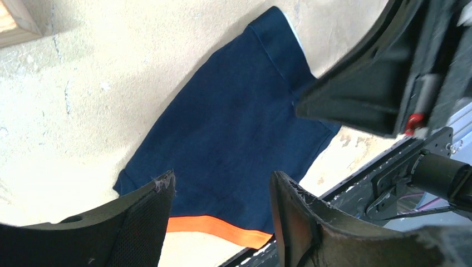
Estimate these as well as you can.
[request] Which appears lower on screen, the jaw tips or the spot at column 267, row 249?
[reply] the spot at column 267, row 249
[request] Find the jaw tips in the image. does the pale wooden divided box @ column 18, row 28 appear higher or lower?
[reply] higher
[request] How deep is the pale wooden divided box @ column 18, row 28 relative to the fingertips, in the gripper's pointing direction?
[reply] approx. 1.4 inches
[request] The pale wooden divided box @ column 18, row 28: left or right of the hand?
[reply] left
